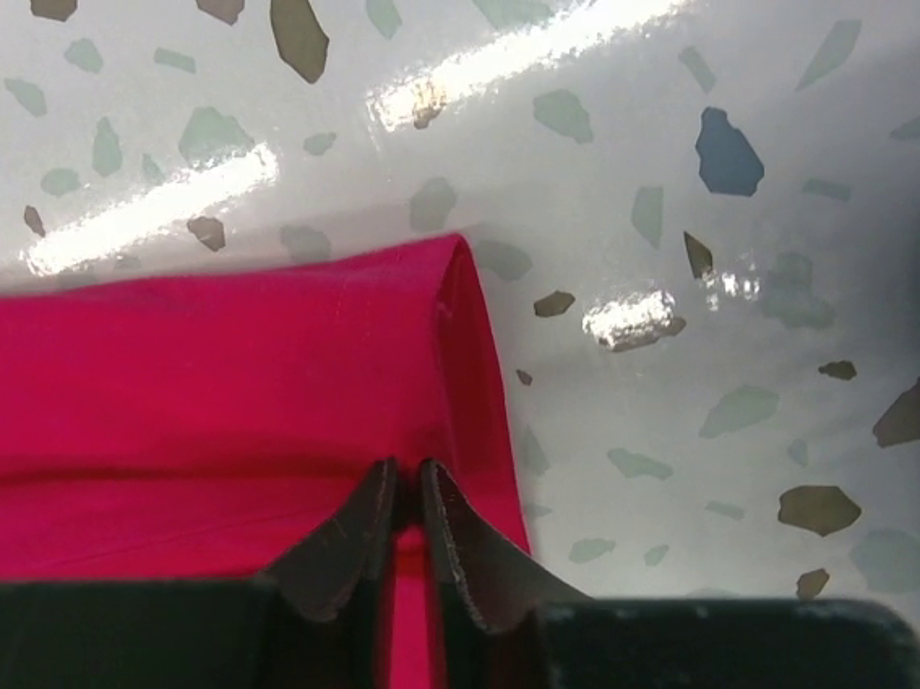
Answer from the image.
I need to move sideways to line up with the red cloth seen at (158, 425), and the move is 0.07 m to the left.
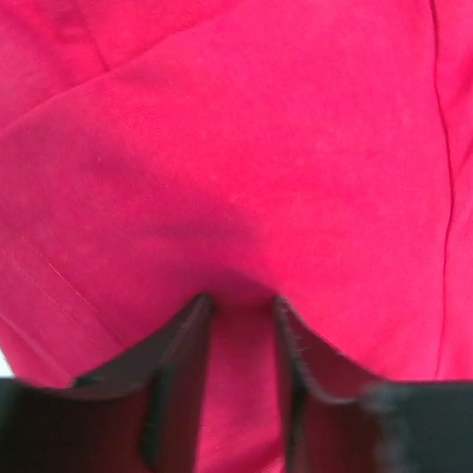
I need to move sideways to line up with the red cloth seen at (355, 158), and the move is 0.04 m to the right.
